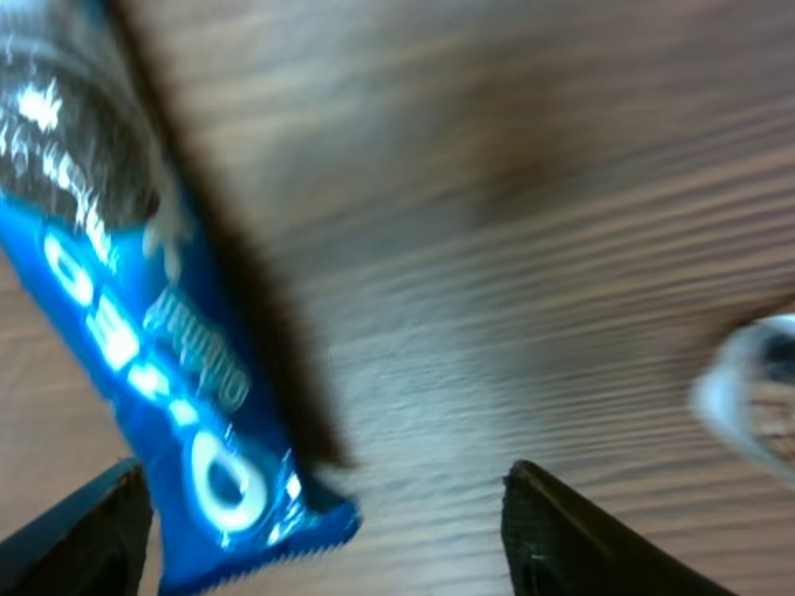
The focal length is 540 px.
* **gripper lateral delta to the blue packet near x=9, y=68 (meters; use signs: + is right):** -0.061
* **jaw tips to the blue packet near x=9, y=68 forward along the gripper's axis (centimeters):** 4.0
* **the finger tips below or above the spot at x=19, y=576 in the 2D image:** above
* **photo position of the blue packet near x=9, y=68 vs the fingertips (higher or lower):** higher
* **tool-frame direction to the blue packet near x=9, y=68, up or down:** up
